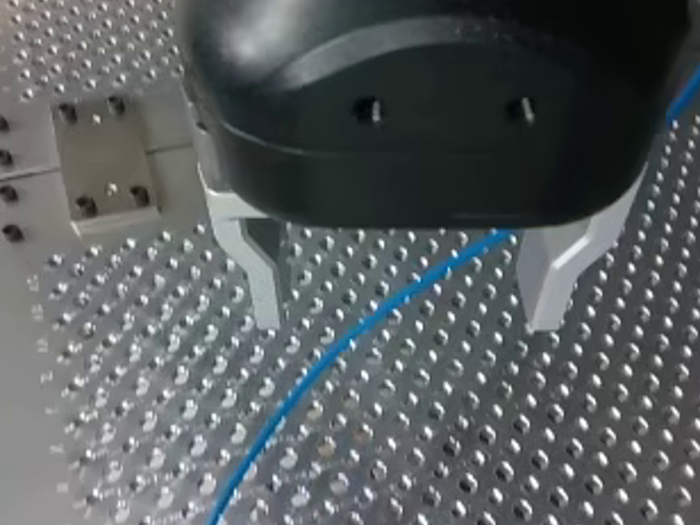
<question>How much distance separates the camera from the table seen at <662, 442> in inches? Digits only.</question>
<answer>14.0</answer>
<question>How much distance separates the camera from the surface at <178, 228> in inches? Digits only.</question>
<answer>16.1</answer>
<question>How much distance separates the camera from the surface at <10, 417> in inches? Digits only.</question>
<answer>13.3</answer>
<question>How much distance separates the camera from the surface at <253, 396> in inches? Digits only.</question>
<answer>13.9</answer>
<question>How much distance separates the camera from the surface at <226, 260> in inches? Digits only.</question>
<answer>15.7</answer>
<question>How much distance separates the camera from the surface at <451, 405> in inches? Digits only.</question>
<answer>14.1</answer>
<question>Checking: how far is the surface at <71, 489> from my camera right now in inches? Digits only.</question>
<answer>12.6</answer>
